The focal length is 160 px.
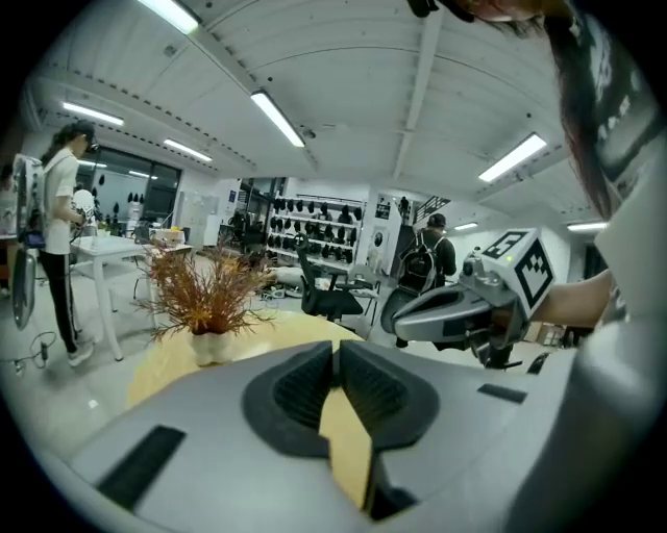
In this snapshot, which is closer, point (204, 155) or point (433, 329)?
point (433, 329)

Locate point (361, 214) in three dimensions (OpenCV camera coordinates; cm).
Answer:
(50.3, -94.0, 290.3)

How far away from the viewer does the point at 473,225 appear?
11.265 ft

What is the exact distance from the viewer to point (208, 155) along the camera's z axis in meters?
2.597

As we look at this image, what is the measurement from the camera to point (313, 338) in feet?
1.474

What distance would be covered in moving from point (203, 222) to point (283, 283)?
3449mm

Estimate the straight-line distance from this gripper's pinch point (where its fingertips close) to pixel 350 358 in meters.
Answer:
0.018

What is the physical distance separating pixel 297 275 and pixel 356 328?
1.341 meters

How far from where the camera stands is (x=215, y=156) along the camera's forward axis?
2807mm

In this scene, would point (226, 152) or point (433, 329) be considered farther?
point (226, 152)

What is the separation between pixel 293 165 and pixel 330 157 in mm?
1038

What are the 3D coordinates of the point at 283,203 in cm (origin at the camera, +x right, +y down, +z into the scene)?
(-108.6, -130.3, 316.5)

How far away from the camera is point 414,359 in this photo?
71 mm

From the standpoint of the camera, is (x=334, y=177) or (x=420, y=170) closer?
(x=420, y=170)

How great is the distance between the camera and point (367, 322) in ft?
7.286

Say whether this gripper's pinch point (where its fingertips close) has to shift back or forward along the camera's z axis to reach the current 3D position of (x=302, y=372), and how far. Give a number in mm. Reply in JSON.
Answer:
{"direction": "back", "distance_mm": 37}

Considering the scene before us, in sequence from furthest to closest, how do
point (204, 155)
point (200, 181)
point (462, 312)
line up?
1. point (200, 181)
2. point (204, 155)
3. point (462, 312)

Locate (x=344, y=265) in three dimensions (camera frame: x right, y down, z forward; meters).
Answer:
(0.190, 0.037, 3.060)

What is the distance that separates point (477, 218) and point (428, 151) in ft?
9.291

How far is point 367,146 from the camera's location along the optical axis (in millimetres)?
2323

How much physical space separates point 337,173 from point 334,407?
12.963ft

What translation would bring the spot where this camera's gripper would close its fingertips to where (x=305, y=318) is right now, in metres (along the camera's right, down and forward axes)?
(-0.115, 0.149, 0.455)

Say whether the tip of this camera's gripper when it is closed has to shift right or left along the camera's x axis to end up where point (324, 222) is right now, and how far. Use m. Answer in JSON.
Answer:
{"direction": "left", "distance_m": 0.206}

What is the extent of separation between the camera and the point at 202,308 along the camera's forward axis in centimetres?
20.6

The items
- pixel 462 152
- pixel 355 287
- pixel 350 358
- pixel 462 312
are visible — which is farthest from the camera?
pixel 462 152

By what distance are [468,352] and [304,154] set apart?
172.61 inches

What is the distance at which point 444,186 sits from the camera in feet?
9.375
